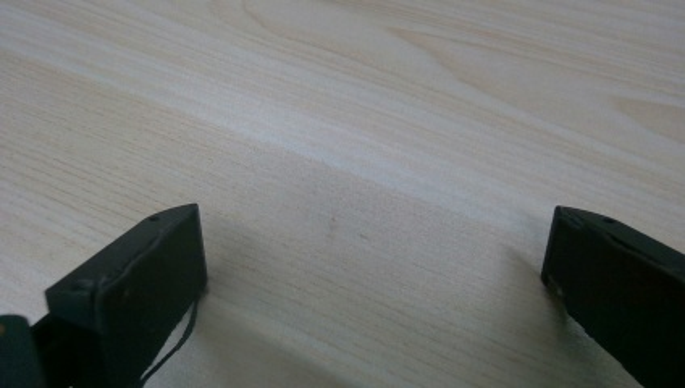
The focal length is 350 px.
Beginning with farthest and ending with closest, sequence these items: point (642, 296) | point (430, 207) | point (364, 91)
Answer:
1. point (364, 91)
2. point (430, 207)
3. point (642, 296)

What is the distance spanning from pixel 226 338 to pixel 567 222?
8.7cm

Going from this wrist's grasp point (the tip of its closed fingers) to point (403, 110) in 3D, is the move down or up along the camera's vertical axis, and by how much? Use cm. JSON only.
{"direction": "up", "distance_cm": 4.1}

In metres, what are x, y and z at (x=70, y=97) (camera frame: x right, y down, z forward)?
(-0.101, -0.036, 0.130)

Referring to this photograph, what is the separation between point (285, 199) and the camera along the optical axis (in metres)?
0.110

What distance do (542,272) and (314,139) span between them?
0.274 ft

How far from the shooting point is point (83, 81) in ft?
0.445

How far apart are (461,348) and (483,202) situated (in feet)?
0.163

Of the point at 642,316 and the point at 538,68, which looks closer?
the point at 642,316

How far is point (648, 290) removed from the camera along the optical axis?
0.217ft

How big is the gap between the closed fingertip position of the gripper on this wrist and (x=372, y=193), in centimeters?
0.9

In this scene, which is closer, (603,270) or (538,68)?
(603,270)

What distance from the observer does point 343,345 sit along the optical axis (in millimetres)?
84

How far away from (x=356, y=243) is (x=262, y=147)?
4.9cm

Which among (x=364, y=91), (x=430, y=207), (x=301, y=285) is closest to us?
(x=301, y=285)

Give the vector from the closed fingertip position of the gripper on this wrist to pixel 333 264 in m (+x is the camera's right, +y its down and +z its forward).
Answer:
(-0.011, 0.011, -0.016)

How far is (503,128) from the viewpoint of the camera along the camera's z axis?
0.136 meters

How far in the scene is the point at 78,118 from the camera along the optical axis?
0.123 metres

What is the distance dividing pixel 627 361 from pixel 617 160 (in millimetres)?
85

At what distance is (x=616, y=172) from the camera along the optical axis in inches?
4.96

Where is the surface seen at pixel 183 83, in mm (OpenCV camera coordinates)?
(-63, -45, 140)

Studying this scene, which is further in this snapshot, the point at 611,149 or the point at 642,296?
the point at 611,149

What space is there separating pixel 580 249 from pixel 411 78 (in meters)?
0.096

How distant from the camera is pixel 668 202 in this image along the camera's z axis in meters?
0.119

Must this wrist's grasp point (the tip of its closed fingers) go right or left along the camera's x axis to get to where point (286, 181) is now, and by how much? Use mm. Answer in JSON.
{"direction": "left", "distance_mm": 27}

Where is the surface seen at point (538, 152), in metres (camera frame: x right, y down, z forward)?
(0.074, -0.016, 0.130)

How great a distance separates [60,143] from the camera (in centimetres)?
11.4
